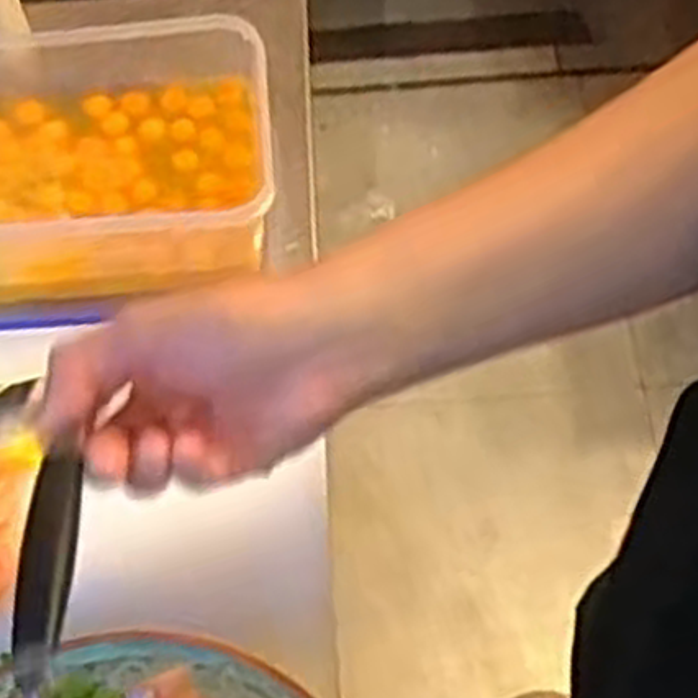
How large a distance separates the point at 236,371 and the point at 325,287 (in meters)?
0.047

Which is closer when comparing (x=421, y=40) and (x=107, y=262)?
(x=107, y=262)

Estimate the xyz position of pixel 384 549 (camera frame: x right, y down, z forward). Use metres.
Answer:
(0.045, 0.260, 1.582)

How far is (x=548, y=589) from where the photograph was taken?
5.301 ft

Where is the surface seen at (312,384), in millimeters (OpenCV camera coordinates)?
(-14, 14, 474)

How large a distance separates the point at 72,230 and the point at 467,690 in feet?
3.144

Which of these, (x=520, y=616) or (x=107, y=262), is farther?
(x=520, y=616)

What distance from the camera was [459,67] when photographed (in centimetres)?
197.6

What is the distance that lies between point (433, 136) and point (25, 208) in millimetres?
1265

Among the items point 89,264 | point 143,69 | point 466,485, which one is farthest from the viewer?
point 466,485

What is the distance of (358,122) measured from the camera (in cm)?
187.9

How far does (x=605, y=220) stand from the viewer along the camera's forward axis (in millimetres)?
490

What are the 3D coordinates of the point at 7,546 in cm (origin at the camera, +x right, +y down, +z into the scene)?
(-18.1, 10.5, 63.8)

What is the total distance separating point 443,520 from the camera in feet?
5.203

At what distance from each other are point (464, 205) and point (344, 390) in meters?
0.085

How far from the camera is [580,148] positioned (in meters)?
0.492

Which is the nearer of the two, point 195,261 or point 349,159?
point 195,261

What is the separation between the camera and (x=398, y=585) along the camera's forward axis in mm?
1592

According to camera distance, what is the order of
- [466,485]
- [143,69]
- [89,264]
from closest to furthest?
1. [89,264]
2. [143,69]
3. [466,485]

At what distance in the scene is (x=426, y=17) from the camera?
77.02 inches

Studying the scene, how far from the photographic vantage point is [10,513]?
25.33 inches

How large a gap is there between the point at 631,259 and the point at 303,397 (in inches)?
5.53

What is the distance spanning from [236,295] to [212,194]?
0.296m
